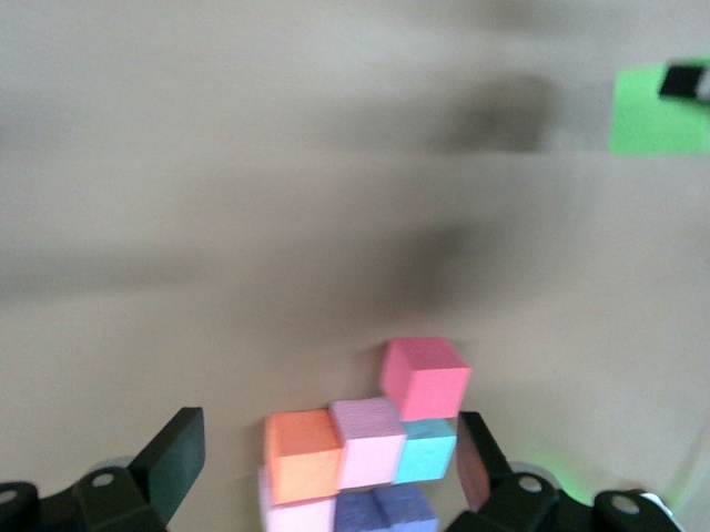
Looking at the image, is the pale pink block at column 308, row 515 situated on the gripper's left or right?
A: left
B: right
Answer:
A: left
Looking at the image, is the orange block at column 304, row 446 situated on the gripper's left or right?
A: right
B: left
Answer:
B: left
What's the approach distance from the fingertips to the orange block at column 304, row 446?
A: 15.9cm
B: 23.1cm
Answer:
B: 23.1cm
Measure how far the orange block at column 304, row 446 sits above or below the gripper's centerline in the wrist view.
A: 12.5cm up
B: 12.5cm down
Answer:
B: 12.5cm down
Give the along-axis distance from the fingertip plane to the pale pink block at column 308, row 515.
A: 48.6cm
B: 24.4cm
C: 96.9cm
Answer:
B: 24.4cm
In the gripper's own coordinates, how far up or down is the pale pink block at column 308, row 515 from its approach axis?
A: 20.4cm up
B: 20.4cm down
Answer:
B: 20.4cm down
